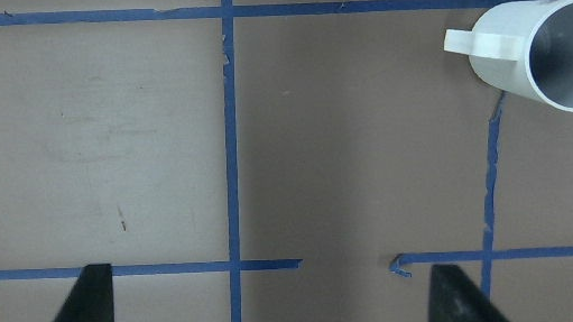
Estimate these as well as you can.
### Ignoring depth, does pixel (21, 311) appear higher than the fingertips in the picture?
nope

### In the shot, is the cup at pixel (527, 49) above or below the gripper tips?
above

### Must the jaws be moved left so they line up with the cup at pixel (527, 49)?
nope

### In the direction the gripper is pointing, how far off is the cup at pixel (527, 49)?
around 21.1 centimeters

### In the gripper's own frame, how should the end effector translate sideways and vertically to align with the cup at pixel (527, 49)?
19.9 centimeters to the right, then 6.4 centimeters up

